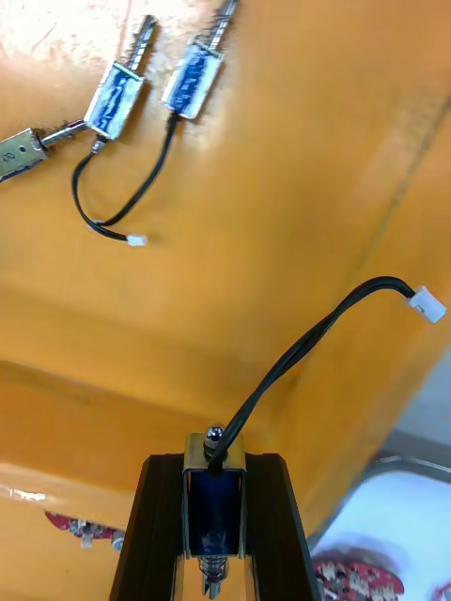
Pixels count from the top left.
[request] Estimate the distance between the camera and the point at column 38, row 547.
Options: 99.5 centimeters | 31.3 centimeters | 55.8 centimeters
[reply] 31.3 centimeters
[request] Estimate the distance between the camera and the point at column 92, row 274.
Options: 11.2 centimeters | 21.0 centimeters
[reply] 21.0 centimeters
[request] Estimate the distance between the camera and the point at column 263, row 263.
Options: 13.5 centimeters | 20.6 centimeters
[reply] 20.6 centimeters
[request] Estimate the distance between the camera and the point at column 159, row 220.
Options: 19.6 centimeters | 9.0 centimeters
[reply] 19.6 centimeters
